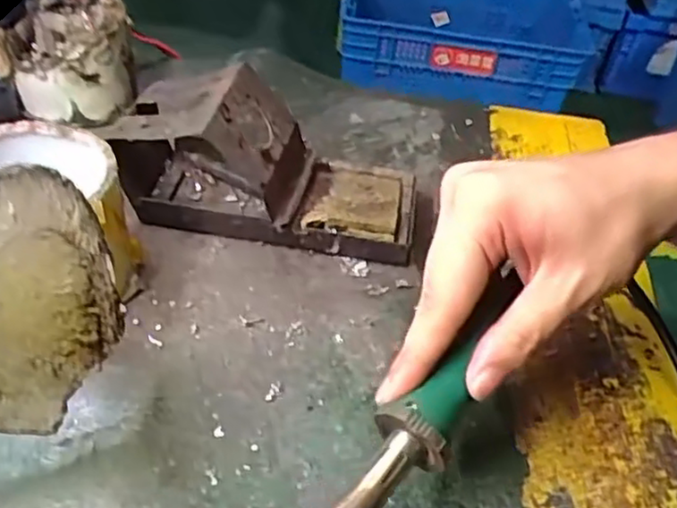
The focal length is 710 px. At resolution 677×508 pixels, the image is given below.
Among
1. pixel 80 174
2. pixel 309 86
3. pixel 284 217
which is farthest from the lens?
pixel 309 86

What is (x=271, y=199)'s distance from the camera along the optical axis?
15.47 inches

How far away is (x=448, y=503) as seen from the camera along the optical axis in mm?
311

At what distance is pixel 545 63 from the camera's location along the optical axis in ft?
5.24

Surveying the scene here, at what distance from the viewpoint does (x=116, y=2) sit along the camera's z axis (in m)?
0.48

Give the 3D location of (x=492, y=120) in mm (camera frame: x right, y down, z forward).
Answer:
(117, -102, 540)

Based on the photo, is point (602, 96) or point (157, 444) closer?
point (157, 444)

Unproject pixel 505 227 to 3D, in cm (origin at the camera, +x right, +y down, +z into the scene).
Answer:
(6.4, -1.0, 27.0)

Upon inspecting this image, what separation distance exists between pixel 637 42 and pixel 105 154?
1795 millimetres

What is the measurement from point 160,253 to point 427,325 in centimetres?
18.8

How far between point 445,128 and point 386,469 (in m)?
0.32

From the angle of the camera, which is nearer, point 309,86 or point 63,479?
point 63,479

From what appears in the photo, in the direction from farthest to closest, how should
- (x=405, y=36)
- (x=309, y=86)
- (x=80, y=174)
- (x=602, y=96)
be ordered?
(x=602, y=96) > (x=405, y=36) > (x=309, y=86) > (x=80, y=174)

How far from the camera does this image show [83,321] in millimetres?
290

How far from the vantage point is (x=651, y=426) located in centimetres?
34.9

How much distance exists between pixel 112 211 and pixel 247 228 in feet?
0.25

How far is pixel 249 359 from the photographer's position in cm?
35.7

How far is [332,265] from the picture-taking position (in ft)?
1.35

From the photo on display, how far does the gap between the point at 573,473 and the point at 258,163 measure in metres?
0.22

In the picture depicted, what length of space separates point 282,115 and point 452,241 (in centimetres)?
16.8

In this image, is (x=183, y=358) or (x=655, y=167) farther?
(x=183, y=358)

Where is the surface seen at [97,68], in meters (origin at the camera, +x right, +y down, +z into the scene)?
(-0.158, -0.121, 0.462)

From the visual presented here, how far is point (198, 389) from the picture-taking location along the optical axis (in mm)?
342
